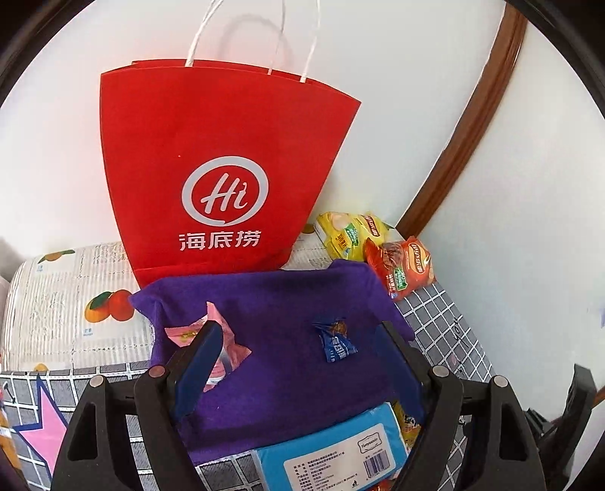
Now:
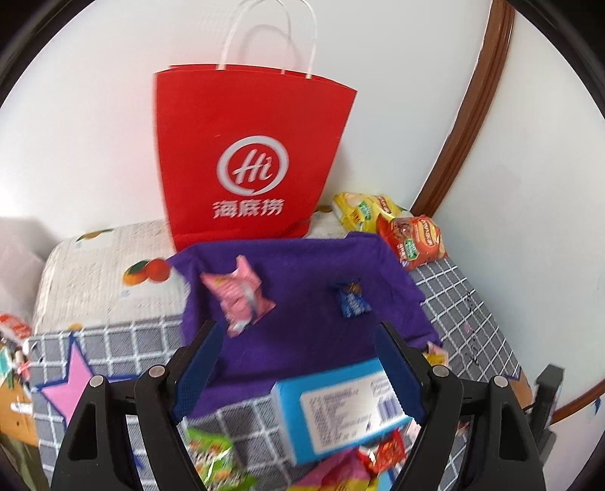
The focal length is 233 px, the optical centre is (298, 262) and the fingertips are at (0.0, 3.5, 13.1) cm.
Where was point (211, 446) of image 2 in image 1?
out of view
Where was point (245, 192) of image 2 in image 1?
[215, 223]
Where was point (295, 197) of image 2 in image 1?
[275, 227]
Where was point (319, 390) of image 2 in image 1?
[303, 456]
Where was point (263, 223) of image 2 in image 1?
[237, 256]
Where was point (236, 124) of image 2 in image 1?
[205, 139]
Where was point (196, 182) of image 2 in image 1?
[157, 210]
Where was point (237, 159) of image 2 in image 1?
[206, 184]
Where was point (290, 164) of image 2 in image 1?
[271, 190]
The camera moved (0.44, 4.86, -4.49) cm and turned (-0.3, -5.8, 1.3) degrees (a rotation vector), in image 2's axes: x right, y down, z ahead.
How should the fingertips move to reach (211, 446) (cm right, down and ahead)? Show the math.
In image 1: out of view, so can't triangulate
Depth ≈ 16.6 cm
Right of the camera ≈ -8.7 cm
Down from the camera ≈ 18.5 cm
From the fingertips = (right, down, depth) − fingertips = (-8.7, 18.5, 16.6) − (0.0, 3.5, 13.1) = (-8.7, 15.0, 3.5) cm
Between the fingers? no
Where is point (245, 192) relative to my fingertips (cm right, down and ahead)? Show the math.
In image 1: (215, 223)
Lens distortion: small
Without the rotation = (215, 223) rotated by (0.3, 5.8, -1.3) degrees = (240, 225)
Disparity in y = 225 − 192 = 33 px
Pixels from centre = 225 − 262 = -37 px
Depth = (focal length × move down − pixels from centre × move ahead) / disparity = (233 × 4.86 − (-37) × (-4.49)) / 33 = (1132.38 − 166.13) / 33 = 966.25 / 33 = 29.3 cm
Right of the camera ≈ -7.0 cm
Down from the camera ≈ -9.2 cm
From the fingertips = (right, down, depth) − fingertips = (-7.0, -9.2, 29.3) − (0.0, 3.5, 13.1) = (-7.0, -12.7, 16.2) cm
Between the fingers? no
